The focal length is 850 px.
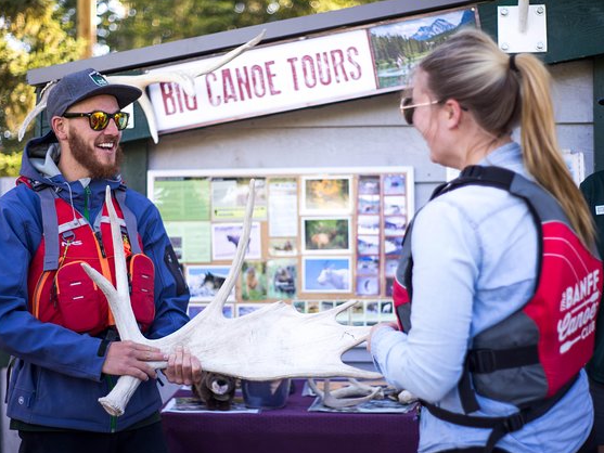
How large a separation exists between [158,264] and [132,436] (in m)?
0.61

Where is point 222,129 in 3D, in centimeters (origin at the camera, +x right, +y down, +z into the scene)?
(-43, -53, 460)

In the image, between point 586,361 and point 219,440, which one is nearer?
point 586,361

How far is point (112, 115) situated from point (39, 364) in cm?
93

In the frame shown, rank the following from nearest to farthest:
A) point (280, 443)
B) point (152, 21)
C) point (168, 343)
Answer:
1. point (168, 343)
2. point (280, 443)
3. point (152, 21)

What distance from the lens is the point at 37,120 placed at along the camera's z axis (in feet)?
14.7

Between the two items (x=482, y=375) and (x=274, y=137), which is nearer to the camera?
(x=482, y=375)

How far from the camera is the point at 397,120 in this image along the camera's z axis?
14.9 feet

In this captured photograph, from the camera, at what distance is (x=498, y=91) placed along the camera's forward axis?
1.93 m

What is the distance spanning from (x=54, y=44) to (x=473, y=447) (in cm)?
1089

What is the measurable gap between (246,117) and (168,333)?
1.77 metres

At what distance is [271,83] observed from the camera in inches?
175

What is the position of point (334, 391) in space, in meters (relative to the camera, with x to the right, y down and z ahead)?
(0.16, 0.81, 4.14)

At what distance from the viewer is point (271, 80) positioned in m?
4.44

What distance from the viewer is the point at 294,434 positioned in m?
3.92

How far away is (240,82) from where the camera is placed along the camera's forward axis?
4456 mm

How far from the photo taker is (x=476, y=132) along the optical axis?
1988mm

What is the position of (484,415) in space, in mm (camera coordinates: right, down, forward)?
(403, 419, 1878)

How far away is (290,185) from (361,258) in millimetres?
550

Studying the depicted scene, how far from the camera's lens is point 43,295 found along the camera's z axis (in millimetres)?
2705

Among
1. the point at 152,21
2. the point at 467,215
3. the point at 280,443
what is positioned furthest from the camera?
the point at 152,21

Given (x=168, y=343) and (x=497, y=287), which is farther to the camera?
(x=168, y=343)

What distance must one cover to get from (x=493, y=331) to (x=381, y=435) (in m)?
2.16
